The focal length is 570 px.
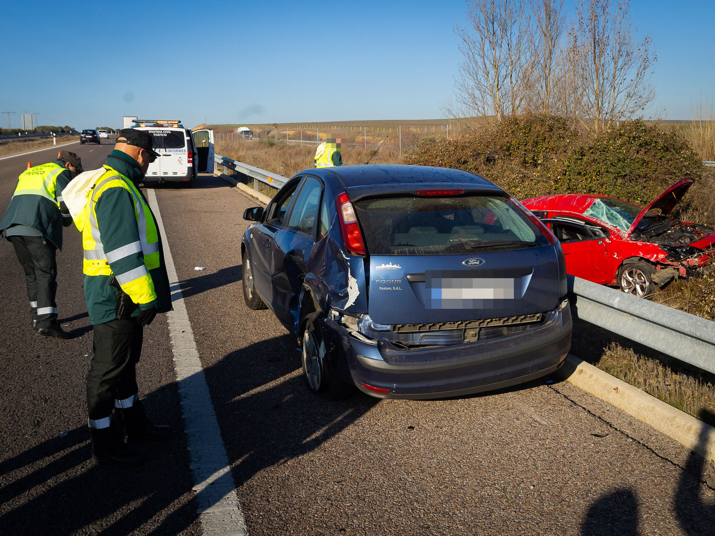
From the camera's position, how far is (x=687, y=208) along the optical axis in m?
9.74

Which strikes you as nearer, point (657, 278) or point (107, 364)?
point (107, 364)

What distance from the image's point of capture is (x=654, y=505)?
2.80 meters

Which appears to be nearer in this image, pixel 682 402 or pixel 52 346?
pixel 682 402

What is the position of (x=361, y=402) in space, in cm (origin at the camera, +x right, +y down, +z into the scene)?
(3, 94, 400)

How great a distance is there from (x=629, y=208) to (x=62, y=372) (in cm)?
688

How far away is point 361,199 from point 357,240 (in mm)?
332

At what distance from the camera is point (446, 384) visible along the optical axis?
342 cm

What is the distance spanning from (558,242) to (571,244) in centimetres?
382

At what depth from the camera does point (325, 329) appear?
368 centimetres

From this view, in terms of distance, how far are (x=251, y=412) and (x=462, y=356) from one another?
58.0 inches

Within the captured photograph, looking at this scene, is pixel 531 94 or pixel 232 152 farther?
pixel 232 152

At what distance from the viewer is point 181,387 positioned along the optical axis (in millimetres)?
4232

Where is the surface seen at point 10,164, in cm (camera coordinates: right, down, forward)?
(-1842, -550, 3023)

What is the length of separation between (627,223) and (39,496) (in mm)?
6847

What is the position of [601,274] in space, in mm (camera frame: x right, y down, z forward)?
(3168, 78, 7428)

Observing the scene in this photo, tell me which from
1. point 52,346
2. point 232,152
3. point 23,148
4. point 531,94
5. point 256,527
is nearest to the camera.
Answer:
point 256,527

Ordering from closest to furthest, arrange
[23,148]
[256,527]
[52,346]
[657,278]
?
[256,527] → [52,346] → [657,278] → [23,148]

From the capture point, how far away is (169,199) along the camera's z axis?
16.6 m

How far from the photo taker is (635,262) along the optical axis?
717cm

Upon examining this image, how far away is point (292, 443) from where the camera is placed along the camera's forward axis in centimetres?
343

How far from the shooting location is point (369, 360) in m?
3.38

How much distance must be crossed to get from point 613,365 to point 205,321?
12.5 ft
